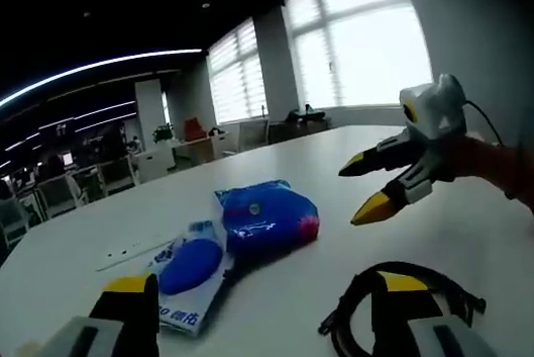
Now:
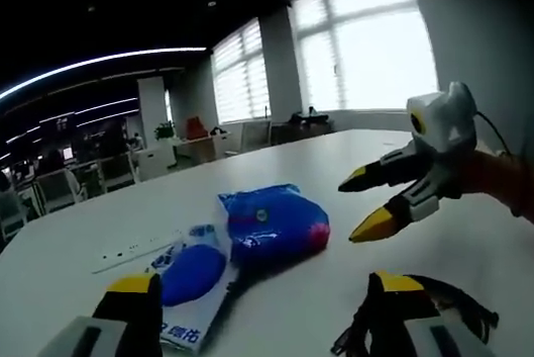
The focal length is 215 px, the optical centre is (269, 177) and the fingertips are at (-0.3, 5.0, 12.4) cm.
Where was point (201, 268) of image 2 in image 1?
[200, 260]
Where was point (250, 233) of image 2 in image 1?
[244, 225]
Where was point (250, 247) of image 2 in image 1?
[244, 238]
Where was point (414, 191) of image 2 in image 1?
[408, 176]
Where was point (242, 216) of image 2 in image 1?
[236, 209]
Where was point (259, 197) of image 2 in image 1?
[252, 193]
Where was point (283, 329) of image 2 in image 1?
[274, 312]
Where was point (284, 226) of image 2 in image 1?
[275, 218]
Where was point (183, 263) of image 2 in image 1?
[183, 257]
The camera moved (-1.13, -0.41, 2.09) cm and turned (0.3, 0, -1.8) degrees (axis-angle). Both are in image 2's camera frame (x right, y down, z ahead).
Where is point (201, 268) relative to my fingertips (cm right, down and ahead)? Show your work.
Match in image 1: (200, 260)
Lens distortion: too large to triangulate
Estimated depth ≈ 23.1 cm
Right of the camera ≈ -8.1 cm
Down from the camera ≈ 10.8 cm
Offset = (right, down, depth) − fingertips = (-8.1, 10.8, 23.1) − (-0.3, 5.0, 12.4) = (-7.8, 5.8, 10.7) cm
Would closing now pinch that exact spot? no
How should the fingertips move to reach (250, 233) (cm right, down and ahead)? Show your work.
Match in image 1: (244, 225)
Lens distortion: small
Without the rotation = (244, 225) rotated by (-0.3, 0, 1.8) degrees = (242, 225)
Parallax in x = 242 − 250 = -8 px, too small to triangulate
Estimated depth ≈ 24.3 cm
Right of the camera = (x − centre x) × depth / focal length = (250 − 269) × 24.3 / 215 = -2.1 cm
Down from the camera = (y − centre y) × depth / focal length = (233 − 177) × 24.3 / 215 = 6.3 cm
Offset = (right, down, depth) − fingertips = (-2.1, 6.3, 24.3) − (-0.3, 5.0, 12.4) = (-1.8, 1.3, 11.9) cm
Would closing now pinch that exact spot? no
